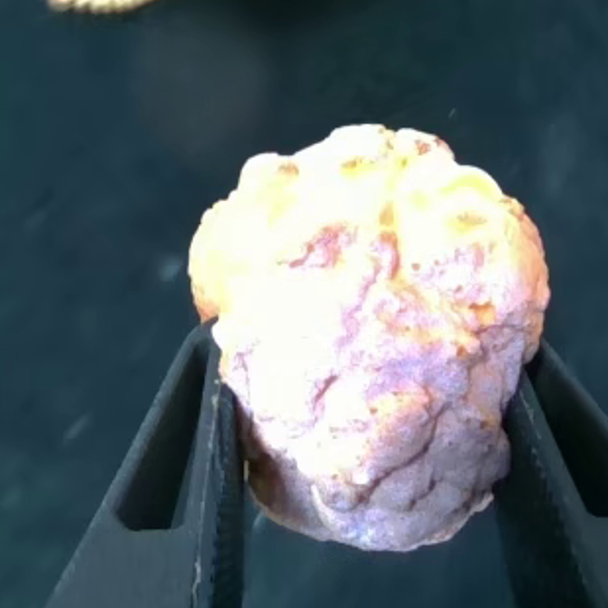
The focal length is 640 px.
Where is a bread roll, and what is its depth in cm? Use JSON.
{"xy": [370, 335], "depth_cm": 8.9}
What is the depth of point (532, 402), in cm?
9.4
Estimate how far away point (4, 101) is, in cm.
18.1
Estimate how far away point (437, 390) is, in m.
0.091
